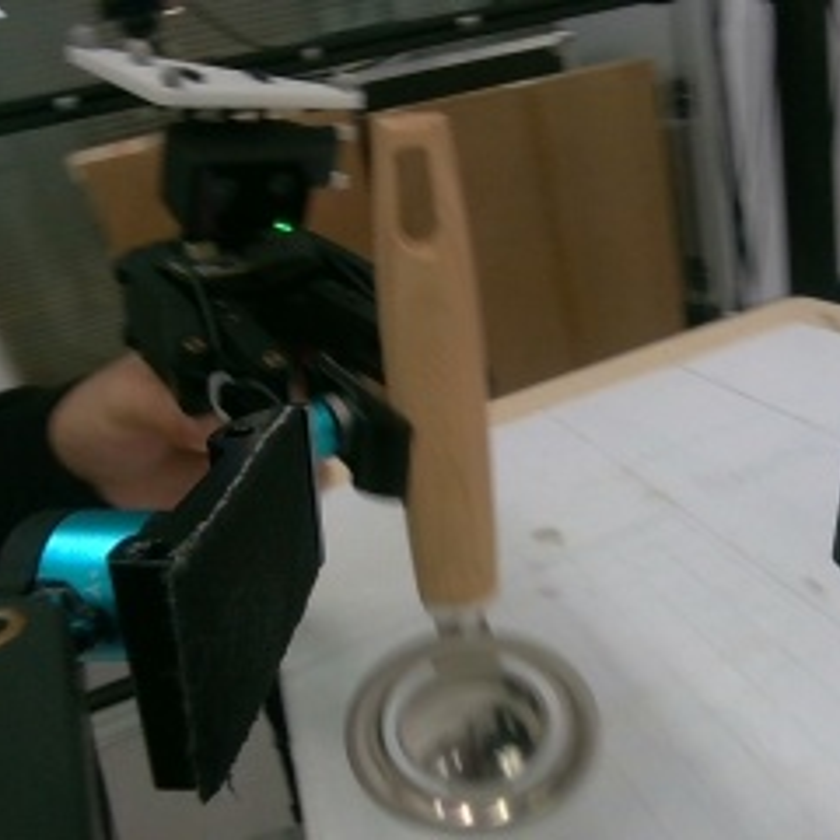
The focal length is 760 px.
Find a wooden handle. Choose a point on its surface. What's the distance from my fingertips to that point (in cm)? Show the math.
Where the fingertips would meet: at (560, 463), depth ~ 11.2 cm
Wooden handle: at (425, 260), depth ~ 16.3 cm
Forward = object depth - fingertip depth = 16.3 - 11.2 = 5.1 cm
Right of the fingertips ~ -2.5 cm
Down from the fingertips ~ -4.0 cm
Total distance = sqrt(forward**2 + right**2 + down**2) = sqrt(5.1**2 + (-2.5)**2 + (-4.0)**2) = 6.9 cm
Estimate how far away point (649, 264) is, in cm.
213.0
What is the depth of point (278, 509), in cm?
8.4
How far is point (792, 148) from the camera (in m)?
1.438
